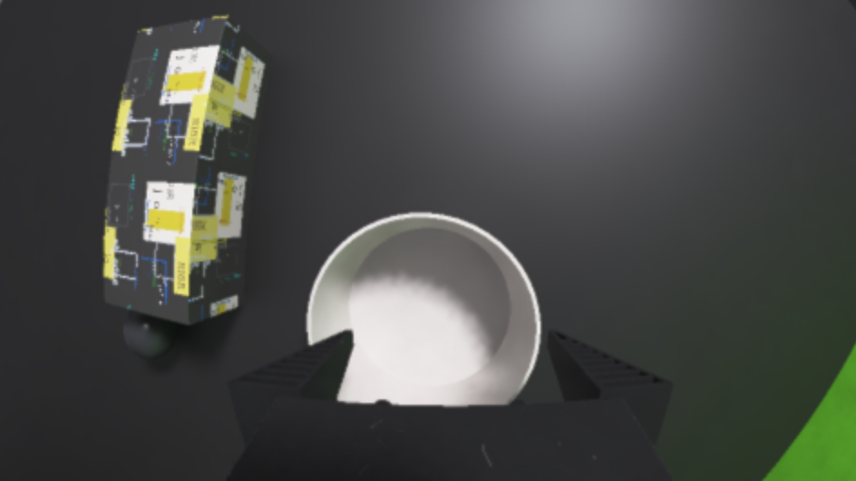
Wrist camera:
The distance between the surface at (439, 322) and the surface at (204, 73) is 8 inches.
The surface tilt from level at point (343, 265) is 84°.
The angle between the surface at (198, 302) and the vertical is 0°.
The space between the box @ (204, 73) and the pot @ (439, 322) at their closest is 3 inches.
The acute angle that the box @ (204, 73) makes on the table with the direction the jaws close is 84°.
